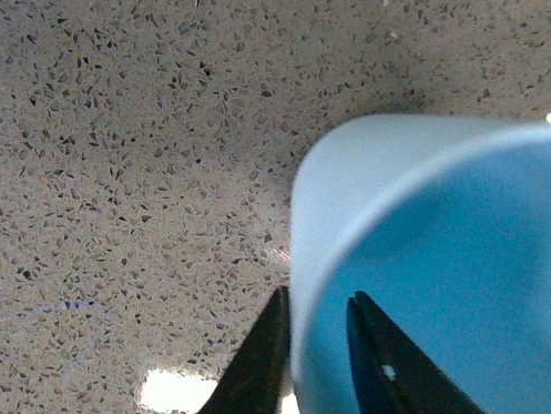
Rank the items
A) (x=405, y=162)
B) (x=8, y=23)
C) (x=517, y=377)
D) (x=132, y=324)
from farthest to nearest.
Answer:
(x=132, y=324)
(x=8, y=23)
(x=517, y=377)
(x=405, y=162)

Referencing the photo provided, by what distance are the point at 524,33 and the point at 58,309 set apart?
0.639ft

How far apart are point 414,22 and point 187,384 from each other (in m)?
0.15

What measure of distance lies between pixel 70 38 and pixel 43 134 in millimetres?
31

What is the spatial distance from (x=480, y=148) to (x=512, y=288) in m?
0.07

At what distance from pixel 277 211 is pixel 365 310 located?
0.07 meters

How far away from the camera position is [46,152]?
5.54 inches

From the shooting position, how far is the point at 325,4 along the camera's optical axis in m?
0.15

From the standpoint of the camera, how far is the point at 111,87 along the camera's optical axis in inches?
5.56

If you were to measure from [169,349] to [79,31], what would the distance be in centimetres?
10.9

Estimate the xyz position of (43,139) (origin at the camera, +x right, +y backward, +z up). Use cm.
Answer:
(-7.3, -14.0, 2.1)

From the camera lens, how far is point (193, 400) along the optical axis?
0.522 ft

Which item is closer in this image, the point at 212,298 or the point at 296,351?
the point at 296,351

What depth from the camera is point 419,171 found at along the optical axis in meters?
0.07

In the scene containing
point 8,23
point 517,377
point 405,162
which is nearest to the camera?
point 405,162

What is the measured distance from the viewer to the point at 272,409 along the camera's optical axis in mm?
65

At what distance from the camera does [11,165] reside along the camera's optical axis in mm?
140

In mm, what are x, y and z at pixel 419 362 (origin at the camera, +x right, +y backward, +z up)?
(24, -74, -26)

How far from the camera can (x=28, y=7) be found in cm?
13.4

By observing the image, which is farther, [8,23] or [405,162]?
[8,23]

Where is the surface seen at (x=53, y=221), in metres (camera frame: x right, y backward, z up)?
(-0.073, -0.144, -0.005)

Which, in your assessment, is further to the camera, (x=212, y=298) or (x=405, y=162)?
(x=212, y=298)

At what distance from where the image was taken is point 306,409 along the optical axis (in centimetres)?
8.1
